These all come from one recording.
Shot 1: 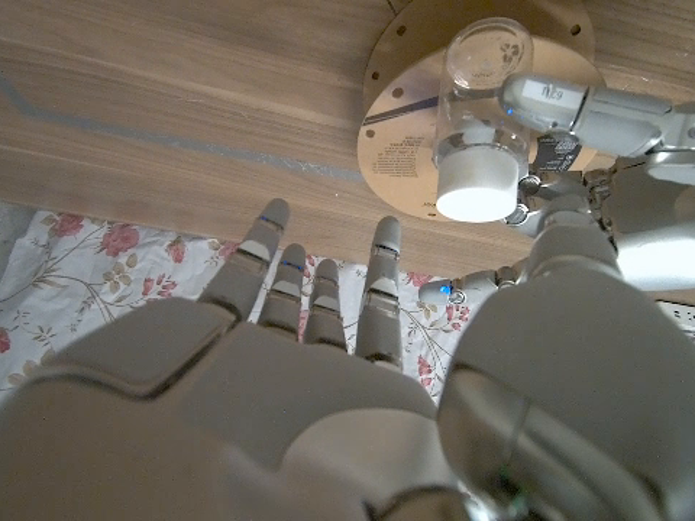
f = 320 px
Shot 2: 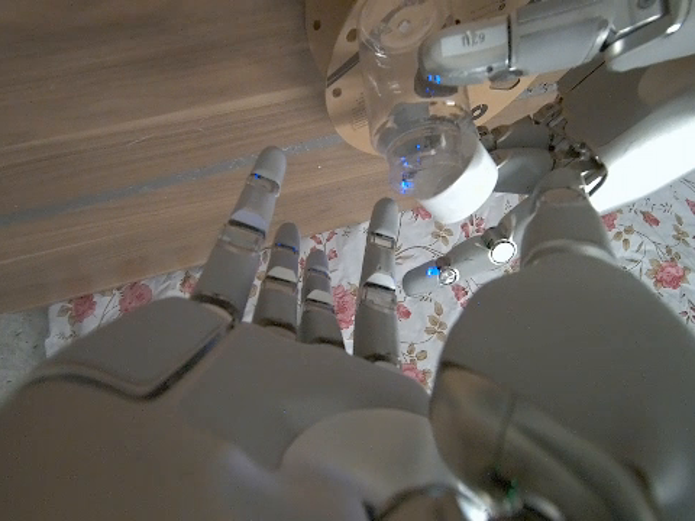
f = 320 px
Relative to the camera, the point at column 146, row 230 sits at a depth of 46.5 centimeters.
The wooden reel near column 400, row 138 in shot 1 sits 26.7 centimeters from the camera.
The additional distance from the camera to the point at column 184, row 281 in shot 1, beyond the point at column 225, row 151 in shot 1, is 20.7 centimeters.
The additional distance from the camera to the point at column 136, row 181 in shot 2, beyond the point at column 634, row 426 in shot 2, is 33.2 centimeters.
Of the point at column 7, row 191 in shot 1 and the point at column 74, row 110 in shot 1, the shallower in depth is the point at column 74, row 110 in shot 1.
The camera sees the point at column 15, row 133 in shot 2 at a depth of 28.3 centimeters.
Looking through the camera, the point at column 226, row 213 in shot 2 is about 47.9 centimeters away.
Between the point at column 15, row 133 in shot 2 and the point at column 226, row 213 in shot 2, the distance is 22.2 centimeters.
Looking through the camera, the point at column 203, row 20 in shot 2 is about 24.1 centimeters away.
